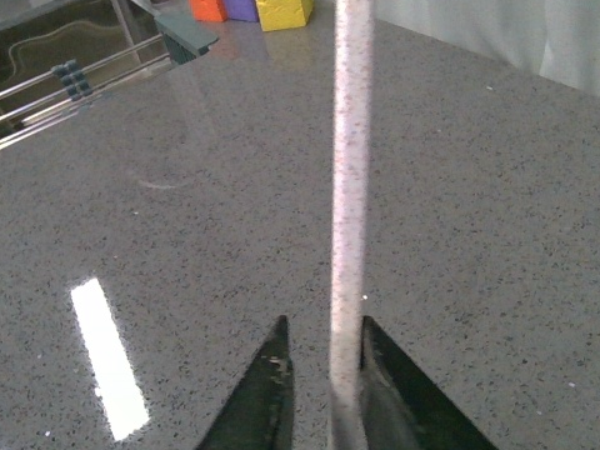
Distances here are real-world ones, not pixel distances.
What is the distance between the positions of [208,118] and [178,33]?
0.866 feet

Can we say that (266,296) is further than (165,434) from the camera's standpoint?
Yes

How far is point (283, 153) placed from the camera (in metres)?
0.45

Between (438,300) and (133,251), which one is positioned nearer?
(438,300)

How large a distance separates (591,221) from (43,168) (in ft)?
1.66

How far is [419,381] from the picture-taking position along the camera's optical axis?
7.9 centimetres

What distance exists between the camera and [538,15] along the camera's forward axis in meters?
0.43

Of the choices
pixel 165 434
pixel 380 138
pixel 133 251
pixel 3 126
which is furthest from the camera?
pixel 3 126

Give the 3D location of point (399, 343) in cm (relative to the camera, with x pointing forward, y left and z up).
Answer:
(28.6, -5.6, -6.7)

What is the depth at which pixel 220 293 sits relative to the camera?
33.9cm

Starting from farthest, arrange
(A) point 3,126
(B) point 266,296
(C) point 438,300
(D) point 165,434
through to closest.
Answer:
(A) point 3,126 → (B) point 266,296 → (C) point 438,300 → (D) point 165,434

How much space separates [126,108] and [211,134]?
15.3cm

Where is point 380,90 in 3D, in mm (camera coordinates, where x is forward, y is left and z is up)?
(488, -78, 131)

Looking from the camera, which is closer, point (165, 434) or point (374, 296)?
point (165, 434)

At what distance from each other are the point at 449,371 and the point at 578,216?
0.14 m

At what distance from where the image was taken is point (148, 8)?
82.4 centimetres

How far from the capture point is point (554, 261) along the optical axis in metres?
0.30

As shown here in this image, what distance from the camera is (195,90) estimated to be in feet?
1.88

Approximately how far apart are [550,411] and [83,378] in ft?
0.87

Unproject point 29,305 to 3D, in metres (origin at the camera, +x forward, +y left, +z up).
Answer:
(0.369, 0.207, -0.062)

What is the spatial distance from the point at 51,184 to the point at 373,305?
1.183ft

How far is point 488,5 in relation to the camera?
0.47m

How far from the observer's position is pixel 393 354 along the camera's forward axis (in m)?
0.09
